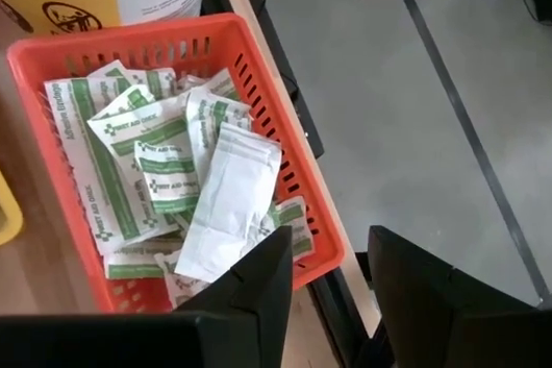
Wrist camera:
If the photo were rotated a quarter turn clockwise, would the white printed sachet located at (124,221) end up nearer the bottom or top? Top.
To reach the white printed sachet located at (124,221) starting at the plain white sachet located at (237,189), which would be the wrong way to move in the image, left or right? Right.
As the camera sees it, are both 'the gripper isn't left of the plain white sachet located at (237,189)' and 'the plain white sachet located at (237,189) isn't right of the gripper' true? Yes.
